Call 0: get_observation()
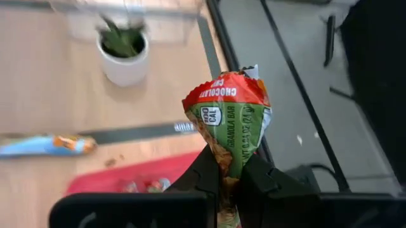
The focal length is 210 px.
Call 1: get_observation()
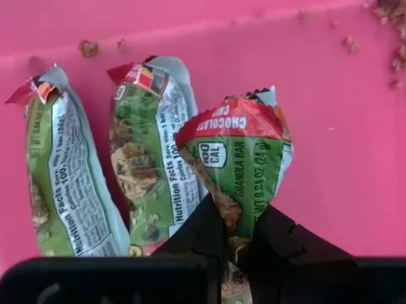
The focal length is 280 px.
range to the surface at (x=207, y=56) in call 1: 138 mm
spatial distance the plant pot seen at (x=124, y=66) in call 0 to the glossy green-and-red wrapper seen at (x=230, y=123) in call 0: 283 mm
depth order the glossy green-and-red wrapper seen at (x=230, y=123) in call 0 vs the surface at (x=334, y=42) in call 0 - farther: the surface at (x=334, y=42) in call 0
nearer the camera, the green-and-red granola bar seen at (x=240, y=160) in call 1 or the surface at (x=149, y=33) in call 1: the green-and-red granola bar seen at (x=240, y=160) in call 1
